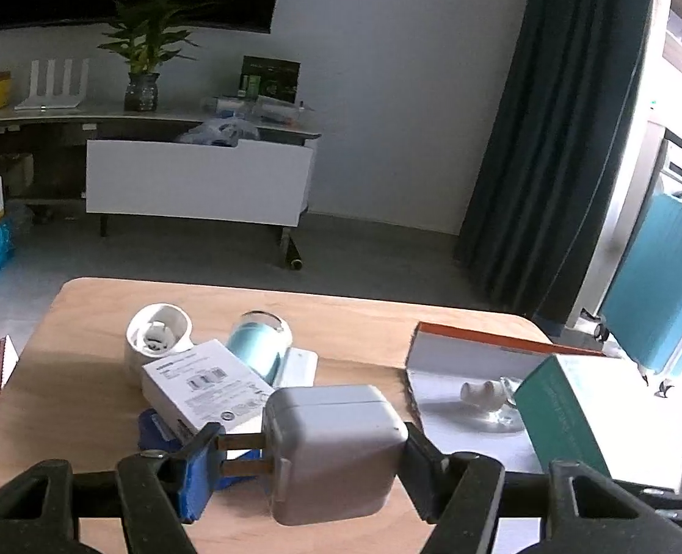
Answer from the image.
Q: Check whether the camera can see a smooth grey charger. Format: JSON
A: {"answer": true}
